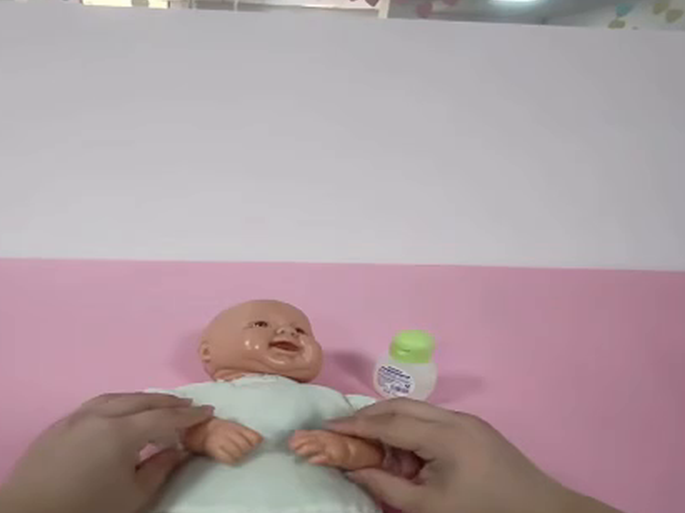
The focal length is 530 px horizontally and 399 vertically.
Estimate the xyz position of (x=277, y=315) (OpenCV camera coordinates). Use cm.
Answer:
(-6.2, 7.4, 48.4)

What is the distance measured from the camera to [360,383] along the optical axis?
1.823 feet

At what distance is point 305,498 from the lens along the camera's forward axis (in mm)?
328

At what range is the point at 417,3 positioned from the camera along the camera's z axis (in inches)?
86.30

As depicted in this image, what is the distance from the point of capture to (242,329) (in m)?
0.47

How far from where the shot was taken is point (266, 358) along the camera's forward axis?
1.455 feet

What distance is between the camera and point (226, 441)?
0.34 m

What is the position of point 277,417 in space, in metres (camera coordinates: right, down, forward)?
(-0.052, 0.169, 0.404)

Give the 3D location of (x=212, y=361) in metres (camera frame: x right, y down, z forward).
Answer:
(-0.120, 0.129, 0.467)

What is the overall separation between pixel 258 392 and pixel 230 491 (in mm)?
120

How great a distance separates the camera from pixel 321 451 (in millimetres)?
345

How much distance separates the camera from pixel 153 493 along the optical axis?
324mm

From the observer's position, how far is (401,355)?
0.51m
